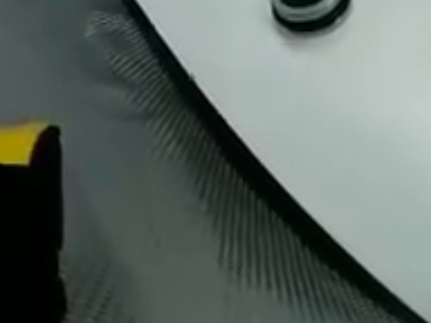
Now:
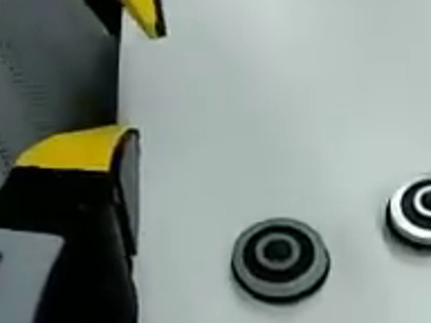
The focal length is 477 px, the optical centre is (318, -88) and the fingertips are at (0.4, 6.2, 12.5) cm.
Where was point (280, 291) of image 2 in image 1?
[315, 13]
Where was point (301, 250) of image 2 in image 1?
out of view
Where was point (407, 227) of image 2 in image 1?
out of view
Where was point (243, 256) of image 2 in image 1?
out of view
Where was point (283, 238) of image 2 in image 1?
out of view
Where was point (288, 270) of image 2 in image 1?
out of view
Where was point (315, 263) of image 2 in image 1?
out of view
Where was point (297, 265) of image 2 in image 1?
out of view
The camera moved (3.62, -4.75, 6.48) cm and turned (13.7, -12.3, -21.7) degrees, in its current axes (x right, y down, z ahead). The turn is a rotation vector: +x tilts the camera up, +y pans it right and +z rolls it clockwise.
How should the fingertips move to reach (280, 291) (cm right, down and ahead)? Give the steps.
Match in image 1: (315, 13)
Lens distortion: too large to triangulate
Depth by eye ≈ 15.0 cm
Right of the camera ≈ -1.6 cm
Down from the camera ≈ 15.6 cm
Offset = (right, down, depth) - fingertips = (-1.6, 15.6, 15.0) - (0.4, 6.2, 12.5) = (-2.0, 9.4, 2.5) cm
If I closed now, would that point be between the fingertips? no
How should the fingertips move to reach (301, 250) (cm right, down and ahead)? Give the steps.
Match in image 1: out of view, so can't triangulate
Depth by eye ≈ 16.7 cm
Right of the camera ≈ -0.7 cm
Down from the camera ≈ 14.5 cm
Offset = (right, down, depth) - fingertips = (-0.7, 14.5, 16.7) - (0.4, 6.2, 12.5) = (-1.1, 8.3, 4.2) cm
If I closed now, would that point be between the fingertips? no
